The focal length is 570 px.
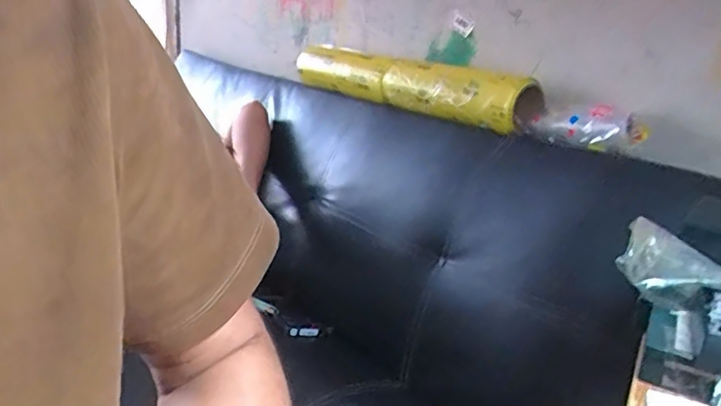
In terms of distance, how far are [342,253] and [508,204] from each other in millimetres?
379

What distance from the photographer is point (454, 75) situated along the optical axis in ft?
3.434

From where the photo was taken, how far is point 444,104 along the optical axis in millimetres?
1064

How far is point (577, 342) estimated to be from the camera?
2.562 ft

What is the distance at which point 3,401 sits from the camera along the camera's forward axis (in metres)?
0.198

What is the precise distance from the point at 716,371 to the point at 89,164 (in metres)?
0.370

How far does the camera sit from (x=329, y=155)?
4.164 feet

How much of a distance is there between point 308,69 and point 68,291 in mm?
1276

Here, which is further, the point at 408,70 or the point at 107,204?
the point at 408,70

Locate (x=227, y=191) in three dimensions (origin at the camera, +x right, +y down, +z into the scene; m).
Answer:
(-0.071, -0.006, 0.308)

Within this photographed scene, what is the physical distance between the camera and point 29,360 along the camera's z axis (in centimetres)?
20.5

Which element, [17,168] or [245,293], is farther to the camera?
[245,293]

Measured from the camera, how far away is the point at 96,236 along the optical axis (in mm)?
213

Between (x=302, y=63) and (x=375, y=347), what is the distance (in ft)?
2.487

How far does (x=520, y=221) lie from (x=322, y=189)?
1.629ft

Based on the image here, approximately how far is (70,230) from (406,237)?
0.850m

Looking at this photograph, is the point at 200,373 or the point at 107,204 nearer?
the point at 107,204

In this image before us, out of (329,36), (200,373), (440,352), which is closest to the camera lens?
(200,373)

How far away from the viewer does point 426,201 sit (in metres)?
1.029

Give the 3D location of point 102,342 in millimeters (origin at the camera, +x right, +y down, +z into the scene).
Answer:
(-102, 55, 227)

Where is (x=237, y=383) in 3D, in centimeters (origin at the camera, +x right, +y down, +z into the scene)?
(-6.8, 9.9, 31.5)

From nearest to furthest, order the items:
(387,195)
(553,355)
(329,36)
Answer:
(553,355) → (387,195) → (329,36)

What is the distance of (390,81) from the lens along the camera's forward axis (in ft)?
3.883
